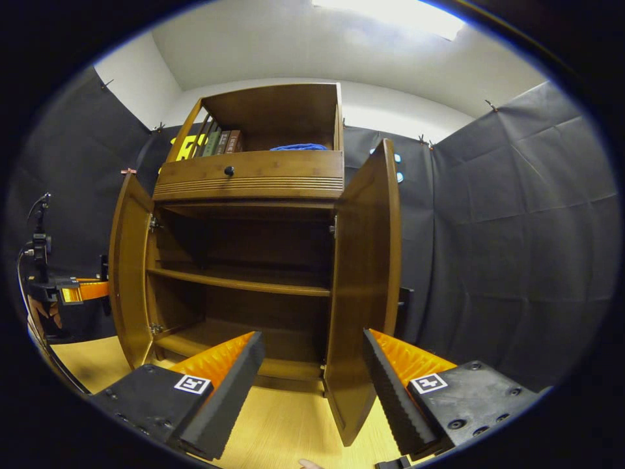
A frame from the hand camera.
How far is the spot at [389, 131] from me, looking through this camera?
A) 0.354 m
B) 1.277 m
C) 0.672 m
B) 1.277 m
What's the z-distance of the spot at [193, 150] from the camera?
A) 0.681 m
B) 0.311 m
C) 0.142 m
A) 0.681 m
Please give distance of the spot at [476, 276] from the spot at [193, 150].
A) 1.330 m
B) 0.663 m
A) 1.330 m
